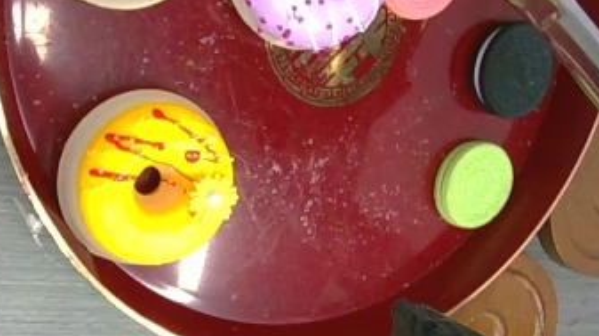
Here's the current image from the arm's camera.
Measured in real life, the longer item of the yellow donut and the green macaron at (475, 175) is the yellow donut.
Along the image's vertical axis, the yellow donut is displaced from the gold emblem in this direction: down.
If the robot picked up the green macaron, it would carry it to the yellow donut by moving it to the left in the frame.
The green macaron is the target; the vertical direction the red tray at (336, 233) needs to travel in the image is up.
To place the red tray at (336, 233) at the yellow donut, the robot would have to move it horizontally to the left in the image.
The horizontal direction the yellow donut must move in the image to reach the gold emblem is right.
